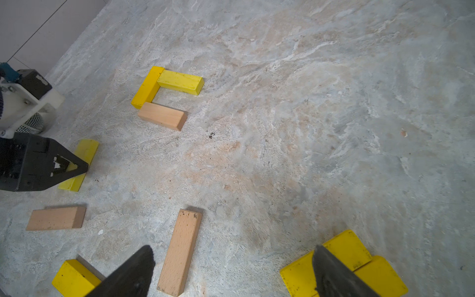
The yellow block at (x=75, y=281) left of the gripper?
Yes
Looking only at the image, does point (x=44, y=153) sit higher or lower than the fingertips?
In the image, point (x=44, y=153) appears higher than the fingertips.
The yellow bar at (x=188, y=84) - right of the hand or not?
No
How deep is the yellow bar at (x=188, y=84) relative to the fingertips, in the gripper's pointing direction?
About 26.7 centimetres, forward only.
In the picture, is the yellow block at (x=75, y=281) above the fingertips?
No.
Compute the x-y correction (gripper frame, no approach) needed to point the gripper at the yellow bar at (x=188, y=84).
Shift 7.9 centimetres left and 6.3 centimetres up.
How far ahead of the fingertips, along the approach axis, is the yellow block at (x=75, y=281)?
Approximately 6.7 centimetres.
